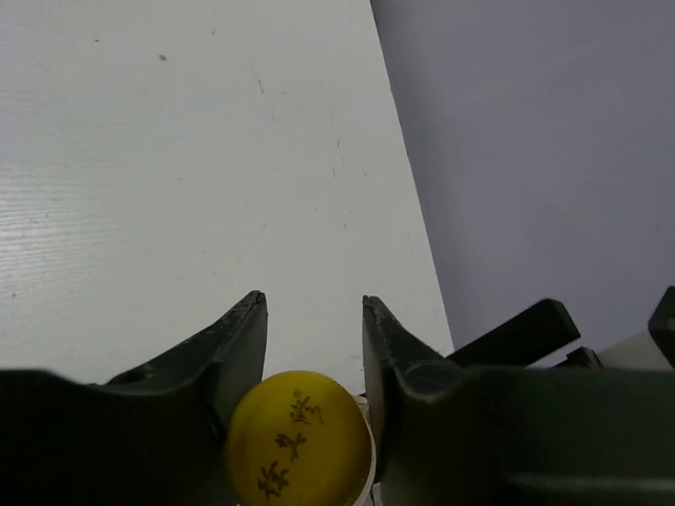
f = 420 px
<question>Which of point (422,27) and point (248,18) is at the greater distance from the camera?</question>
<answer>Point (422,27)</answer>
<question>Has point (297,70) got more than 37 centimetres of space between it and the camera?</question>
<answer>Yes</answer>
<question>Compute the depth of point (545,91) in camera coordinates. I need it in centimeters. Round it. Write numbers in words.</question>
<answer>Fifty-seven centimetres</answer>
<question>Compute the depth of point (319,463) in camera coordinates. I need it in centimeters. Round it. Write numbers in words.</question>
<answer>Eight centimetres</answer>
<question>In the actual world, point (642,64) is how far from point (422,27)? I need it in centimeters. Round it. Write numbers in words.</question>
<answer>Thirty-two centimetres</answer>
